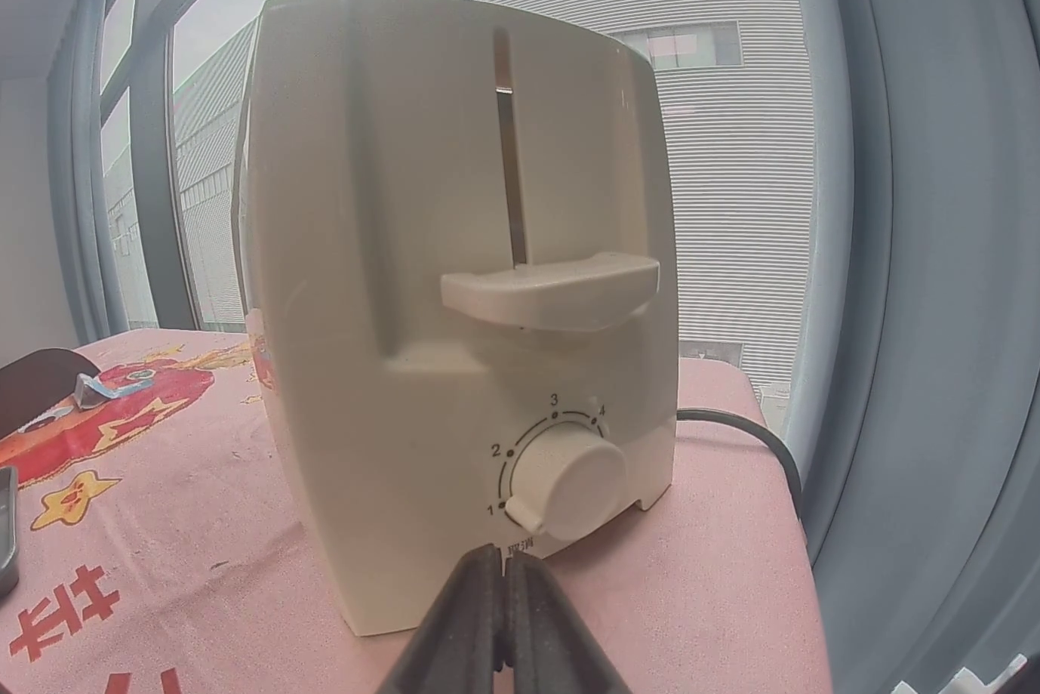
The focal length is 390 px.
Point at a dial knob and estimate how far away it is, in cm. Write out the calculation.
Position in the image: (562, 485)
Opposite edges: (513, 521), (616, 446)
Apparent size = √((616 - 513)² + (521 - 446)²) = 127 px
True size ≈ 3.3 cm
Distance from the camera = focal length · true size / apparent size = 390 · 3.3 / 127 = 10.1 cm
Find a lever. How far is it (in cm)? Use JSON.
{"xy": [548, 292], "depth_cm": 7.4}
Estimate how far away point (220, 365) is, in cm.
37.8
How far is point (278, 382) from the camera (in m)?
0.07
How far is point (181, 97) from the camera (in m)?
1.12
